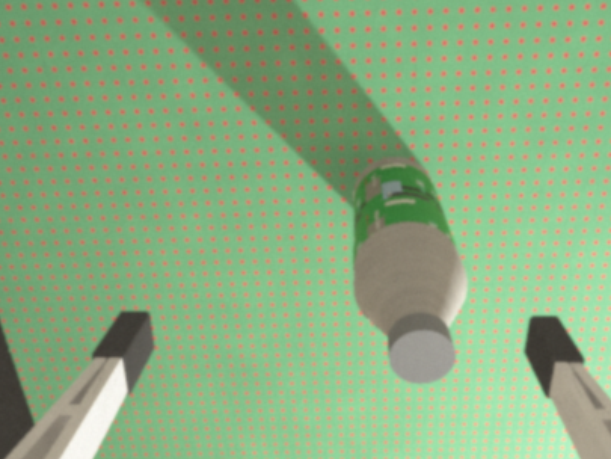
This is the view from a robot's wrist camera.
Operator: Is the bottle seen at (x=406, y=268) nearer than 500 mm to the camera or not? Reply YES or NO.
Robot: YES.
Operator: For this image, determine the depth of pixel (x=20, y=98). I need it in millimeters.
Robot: 400 mm.
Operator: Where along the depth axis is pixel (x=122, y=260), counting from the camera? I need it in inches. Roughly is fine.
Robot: 18 in.
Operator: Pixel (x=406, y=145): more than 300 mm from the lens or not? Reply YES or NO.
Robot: YES.
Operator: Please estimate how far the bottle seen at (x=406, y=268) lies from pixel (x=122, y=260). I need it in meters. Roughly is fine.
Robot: 0.27 m.
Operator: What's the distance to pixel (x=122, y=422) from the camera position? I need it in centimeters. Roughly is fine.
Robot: 54 cm.
